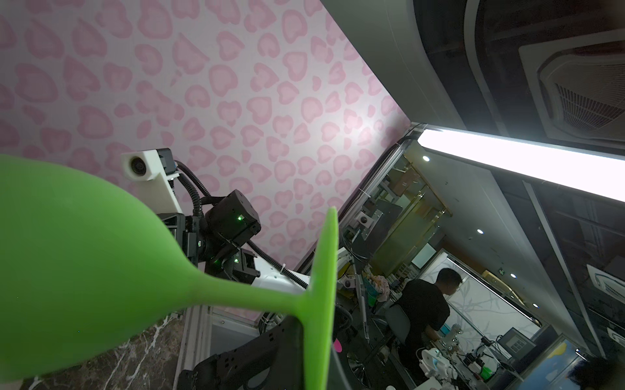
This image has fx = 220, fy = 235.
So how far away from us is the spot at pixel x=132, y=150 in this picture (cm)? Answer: 55.3
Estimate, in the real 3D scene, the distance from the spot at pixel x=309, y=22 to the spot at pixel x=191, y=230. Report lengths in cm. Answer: 58.6
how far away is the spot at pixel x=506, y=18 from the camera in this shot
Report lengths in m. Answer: 1.502
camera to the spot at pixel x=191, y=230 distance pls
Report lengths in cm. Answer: 25.8
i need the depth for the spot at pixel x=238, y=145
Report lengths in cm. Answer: 63.3
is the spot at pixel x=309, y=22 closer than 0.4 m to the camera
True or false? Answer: false
